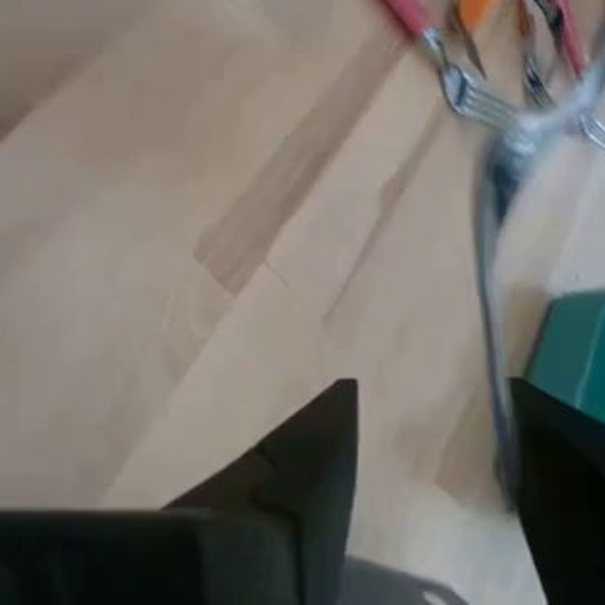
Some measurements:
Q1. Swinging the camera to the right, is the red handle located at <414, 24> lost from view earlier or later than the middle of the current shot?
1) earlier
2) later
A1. 2)

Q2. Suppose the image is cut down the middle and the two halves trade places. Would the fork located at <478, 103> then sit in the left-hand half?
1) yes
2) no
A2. 1)

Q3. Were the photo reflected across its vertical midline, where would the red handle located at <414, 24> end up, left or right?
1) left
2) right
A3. 1)

